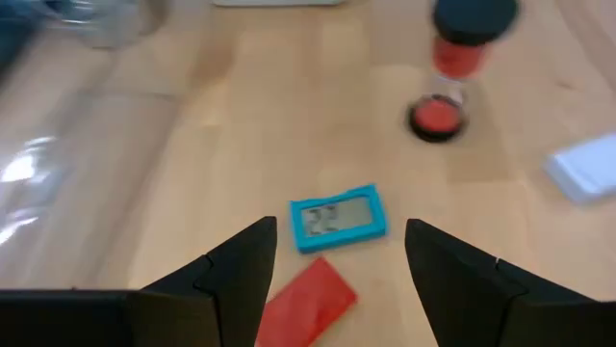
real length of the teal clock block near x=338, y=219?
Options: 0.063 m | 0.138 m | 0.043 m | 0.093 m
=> 0.063 m
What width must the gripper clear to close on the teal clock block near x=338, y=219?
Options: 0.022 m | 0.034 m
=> 0.034 m
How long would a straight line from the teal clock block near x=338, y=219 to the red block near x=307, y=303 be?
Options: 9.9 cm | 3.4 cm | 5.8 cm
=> 5.8 cm
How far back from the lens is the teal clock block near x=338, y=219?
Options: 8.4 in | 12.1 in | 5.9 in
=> 8.4 in
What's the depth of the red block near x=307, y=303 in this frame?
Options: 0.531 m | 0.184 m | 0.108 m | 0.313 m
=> 0.184 m
